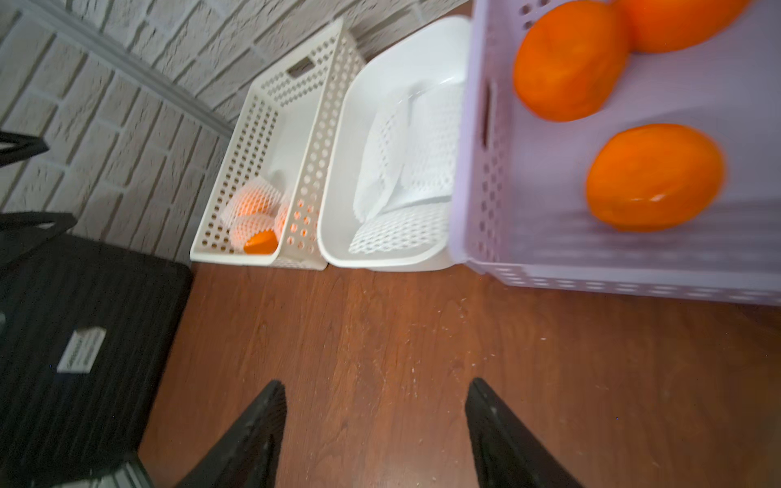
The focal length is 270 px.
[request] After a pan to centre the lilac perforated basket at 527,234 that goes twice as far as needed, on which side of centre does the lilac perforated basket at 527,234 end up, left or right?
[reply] left
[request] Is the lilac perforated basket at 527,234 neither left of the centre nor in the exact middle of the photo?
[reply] yes
